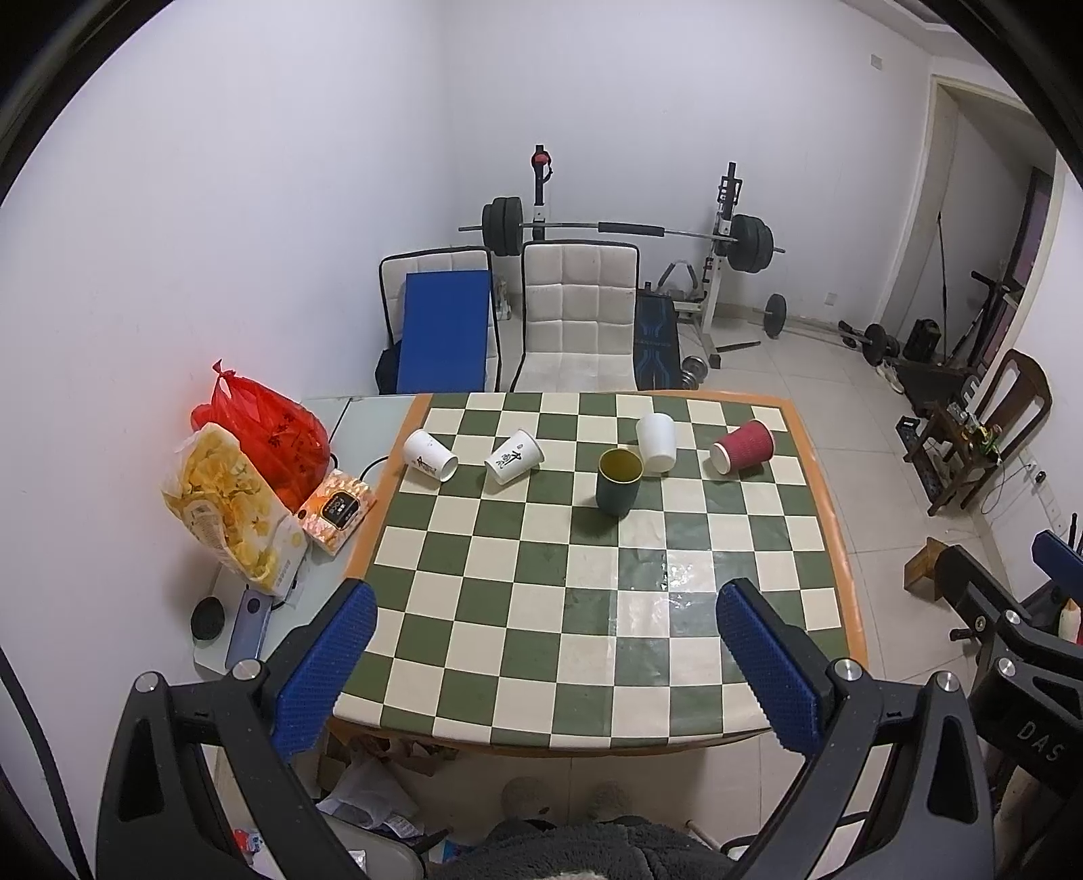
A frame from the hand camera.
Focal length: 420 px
**Estimate the dark green cup at pixel [618, 466]'s real width, not how big it looks in the image.**
6.6cm

**How long is the dark green cup at pixel [618, 466], as best you can tell?**
10.9cm

**Checking: how far is the plain white cup at pixel [656, 432] from my camera right now?**
73.2cm

**Depth estimate for the dark green cup at pixel [618, 466], please.**
66.5cm

